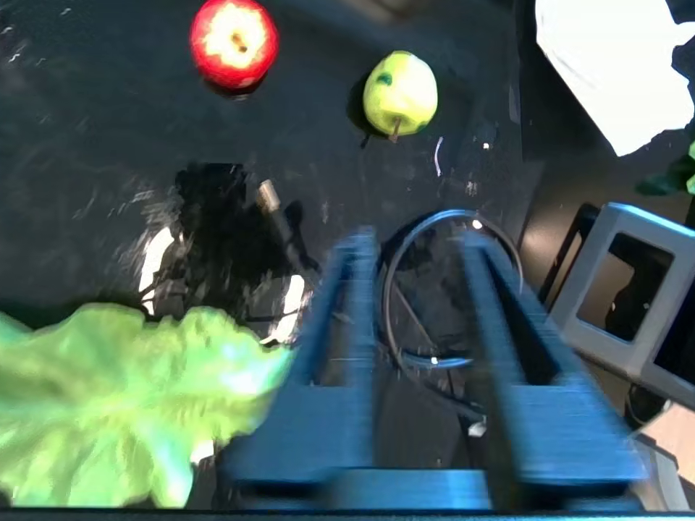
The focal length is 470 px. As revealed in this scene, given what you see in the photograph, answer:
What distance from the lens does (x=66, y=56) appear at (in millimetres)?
206

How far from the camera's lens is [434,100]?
0.734 ft

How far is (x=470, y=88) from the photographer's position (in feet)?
0.835

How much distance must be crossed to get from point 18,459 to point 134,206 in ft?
0.397

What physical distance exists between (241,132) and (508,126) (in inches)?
5.78

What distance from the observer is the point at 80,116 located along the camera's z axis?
0.211 meters

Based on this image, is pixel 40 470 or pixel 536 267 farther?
pixel 536 267

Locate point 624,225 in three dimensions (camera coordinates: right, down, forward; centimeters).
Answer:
(15.0, -1.9, 24.6)

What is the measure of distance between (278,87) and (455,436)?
0.223 meters

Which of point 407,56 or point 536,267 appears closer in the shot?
point 407,56

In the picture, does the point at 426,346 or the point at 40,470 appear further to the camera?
the point at 426,346

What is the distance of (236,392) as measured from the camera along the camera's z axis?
230 mm

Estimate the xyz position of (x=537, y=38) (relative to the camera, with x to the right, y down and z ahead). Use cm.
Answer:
(10.4, -12.1, 25.1)

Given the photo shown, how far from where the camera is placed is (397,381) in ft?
0.882

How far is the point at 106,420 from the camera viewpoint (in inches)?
8.83

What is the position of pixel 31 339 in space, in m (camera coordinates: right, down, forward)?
(-0.137, 0.035, 0.211)

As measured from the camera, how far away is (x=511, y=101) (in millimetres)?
262

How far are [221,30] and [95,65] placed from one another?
0.201ft

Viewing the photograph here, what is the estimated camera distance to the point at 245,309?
24.0cm

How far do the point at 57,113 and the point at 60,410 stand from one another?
0.427 feet

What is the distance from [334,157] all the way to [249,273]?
0.238 ft
